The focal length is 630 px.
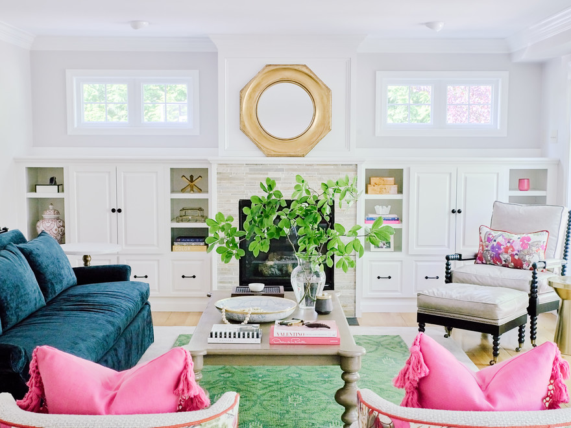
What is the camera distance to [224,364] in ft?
9.59

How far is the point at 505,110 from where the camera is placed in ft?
18.9

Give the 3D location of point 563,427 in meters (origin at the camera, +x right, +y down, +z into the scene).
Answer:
(0.64, 0.49, 1.44)

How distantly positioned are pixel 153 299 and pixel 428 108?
10.1 ft

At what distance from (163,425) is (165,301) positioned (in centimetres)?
422

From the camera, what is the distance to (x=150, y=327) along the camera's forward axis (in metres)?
4.43

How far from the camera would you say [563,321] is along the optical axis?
4213 mm

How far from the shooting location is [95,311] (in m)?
3.62

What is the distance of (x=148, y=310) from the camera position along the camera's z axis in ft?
14.4

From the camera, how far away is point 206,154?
5.77 metres

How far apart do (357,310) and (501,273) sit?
1313 millimetres

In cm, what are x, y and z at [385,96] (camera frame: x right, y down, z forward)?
(93, -109, 579)

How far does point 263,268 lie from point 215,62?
1942 millimetres

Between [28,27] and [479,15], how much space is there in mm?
3637

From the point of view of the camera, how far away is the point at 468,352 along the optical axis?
4352 mm

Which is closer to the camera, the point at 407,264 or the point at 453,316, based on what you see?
the point at 453,316

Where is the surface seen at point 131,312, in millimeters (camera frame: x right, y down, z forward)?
(-959, 616, 3912)

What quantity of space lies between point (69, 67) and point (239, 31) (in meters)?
1.71

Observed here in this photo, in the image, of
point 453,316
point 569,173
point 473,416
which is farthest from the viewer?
point 569,173

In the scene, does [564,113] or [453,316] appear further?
[564,113]

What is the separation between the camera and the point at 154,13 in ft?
15.1

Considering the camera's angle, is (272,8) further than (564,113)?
No

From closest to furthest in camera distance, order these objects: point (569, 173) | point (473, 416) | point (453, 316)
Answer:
1. point (473, 416)
2. point (453, 316)
3. point (569, 173)
